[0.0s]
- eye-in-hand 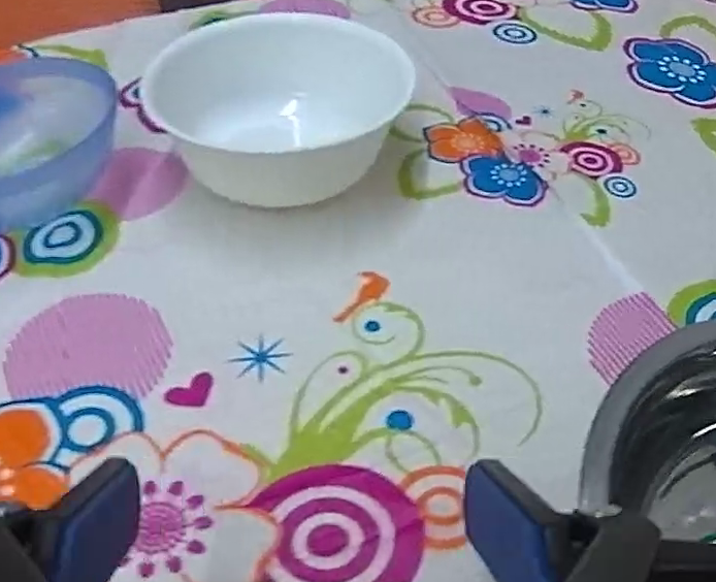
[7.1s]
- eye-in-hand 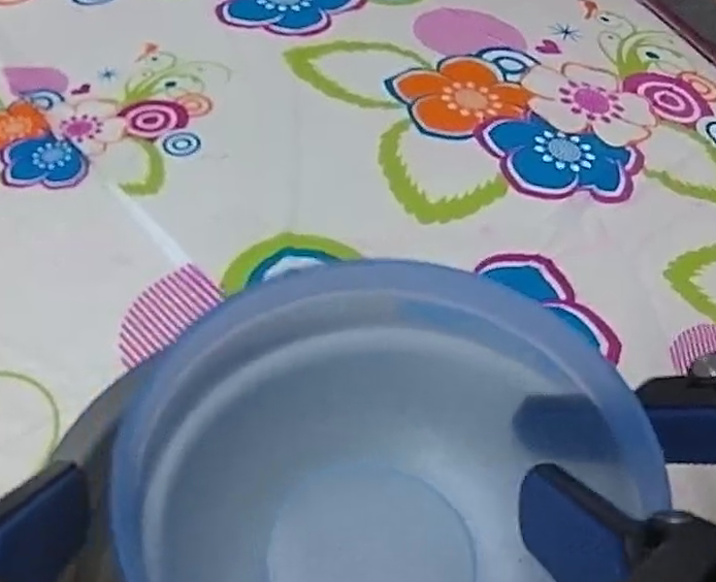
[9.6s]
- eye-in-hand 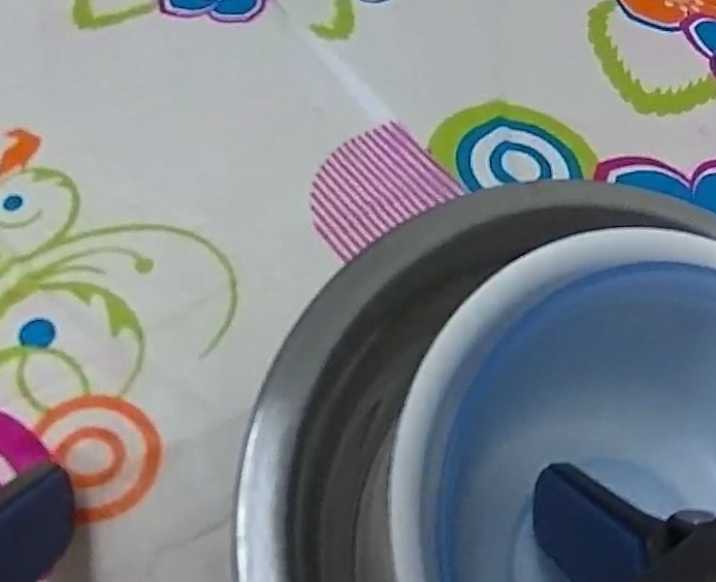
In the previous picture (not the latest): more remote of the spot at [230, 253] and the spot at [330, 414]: The spot at [230, 253].
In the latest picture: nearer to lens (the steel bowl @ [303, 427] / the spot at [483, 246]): The steel bowl @ [303, 427].
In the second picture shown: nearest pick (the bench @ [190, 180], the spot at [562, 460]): The spot at [562, 460].
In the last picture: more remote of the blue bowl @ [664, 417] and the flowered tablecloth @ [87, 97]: The flowered tablecloth.
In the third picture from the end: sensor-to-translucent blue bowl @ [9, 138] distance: 33.6 centimeters.
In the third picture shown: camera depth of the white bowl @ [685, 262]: 14.0 centimeters.
